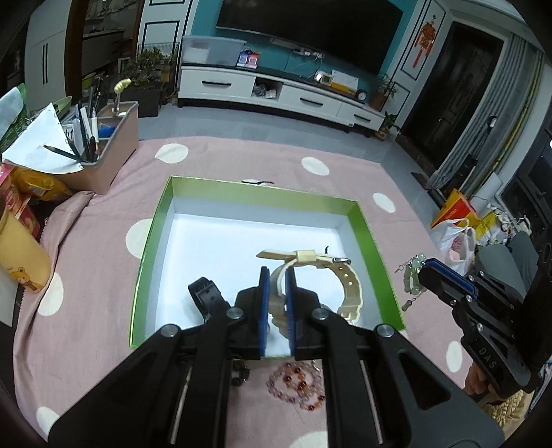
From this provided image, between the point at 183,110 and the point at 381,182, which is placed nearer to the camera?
the point at 381,182

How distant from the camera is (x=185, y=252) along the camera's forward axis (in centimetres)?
25.9

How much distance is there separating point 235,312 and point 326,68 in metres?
2.28

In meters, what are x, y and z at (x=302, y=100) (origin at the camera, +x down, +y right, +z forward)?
(-1.042, 0.234, 1.655)

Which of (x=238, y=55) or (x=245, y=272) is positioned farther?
(x=238, y=55)

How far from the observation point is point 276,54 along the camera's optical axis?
1521 millimetres

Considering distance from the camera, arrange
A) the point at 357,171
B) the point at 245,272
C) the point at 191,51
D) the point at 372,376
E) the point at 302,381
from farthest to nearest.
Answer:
the point at 191,51 > the point at 357,171 > the point at 245,272 > the point at 302,381 > the point at 372,376

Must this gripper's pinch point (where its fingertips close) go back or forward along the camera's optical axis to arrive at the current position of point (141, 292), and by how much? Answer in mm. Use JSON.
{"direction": "forward", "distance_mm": 23}

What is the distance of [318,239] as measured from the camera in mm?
338

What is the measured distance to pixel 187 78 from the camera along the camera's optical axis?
127.5cm

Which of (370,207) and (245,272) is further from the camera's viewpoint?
(370,207)

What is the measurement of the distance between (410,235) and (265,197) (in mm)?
369

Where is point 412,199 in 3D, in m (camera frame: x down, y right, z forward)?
(-0.166, 1.169, 1.536)

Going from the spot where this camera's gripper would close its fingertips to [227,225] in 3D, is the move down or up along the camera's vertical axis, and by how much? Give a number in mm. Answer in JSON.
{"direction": "up", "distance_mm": 24}

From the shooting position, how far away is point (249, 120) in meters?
1.58

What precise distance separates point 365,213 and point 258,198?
0.26 m

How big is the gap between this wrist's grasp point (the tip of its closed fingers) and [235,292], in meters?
0.14

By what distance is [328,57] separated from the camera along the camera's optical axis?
158.0 cm

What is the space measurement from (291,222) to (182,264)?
17.6 cm

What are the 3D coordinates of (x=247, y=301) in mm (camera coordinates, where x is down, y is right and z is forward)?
(37, -13, 90)

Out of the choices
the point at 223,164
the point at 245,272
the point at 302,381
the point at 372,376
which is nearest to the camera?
the point at 372,376

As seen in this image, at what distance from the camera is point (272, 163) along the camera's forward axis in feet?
1.47

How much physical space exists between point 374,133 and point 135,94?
2.49 m

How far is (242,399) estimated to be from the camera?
162mm

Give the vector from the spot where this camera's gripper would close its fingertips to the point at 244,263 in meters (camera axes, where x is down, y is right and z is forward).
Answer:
(0.025, -0.041, 0.145)

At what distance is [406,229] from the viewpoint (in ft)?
1.45

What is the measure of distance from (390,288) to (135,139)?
51.8 centimetres
